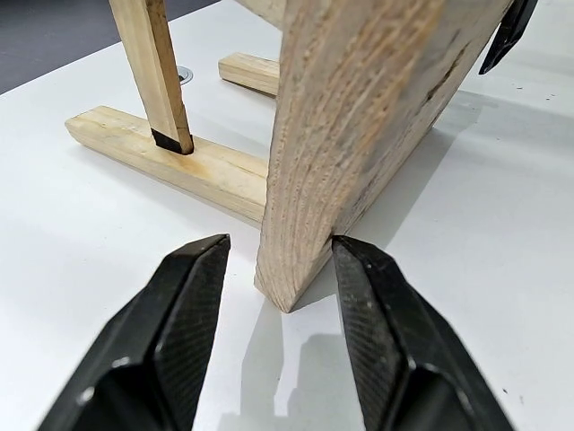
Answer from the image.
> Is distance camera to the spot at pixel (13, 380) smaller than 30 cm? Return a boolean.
true
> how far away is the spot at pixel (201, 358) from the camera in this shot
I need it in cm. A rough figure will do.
Roughly 7 cm.
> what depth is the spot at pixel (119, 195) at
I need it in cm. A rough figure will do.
Its depth is about 20 cm.
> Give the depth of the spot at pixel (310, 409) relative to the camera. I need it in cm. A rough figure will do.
Around 12 cm.
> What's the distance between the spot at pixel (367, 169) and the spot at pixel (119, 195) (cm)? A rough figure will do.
Approximately 20 cm.
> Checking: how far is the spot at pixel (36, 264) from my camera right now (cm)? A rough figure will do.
The depth is 17 cm.
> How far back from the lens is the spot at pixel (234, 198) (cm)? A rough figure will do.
Close to 18 cm.
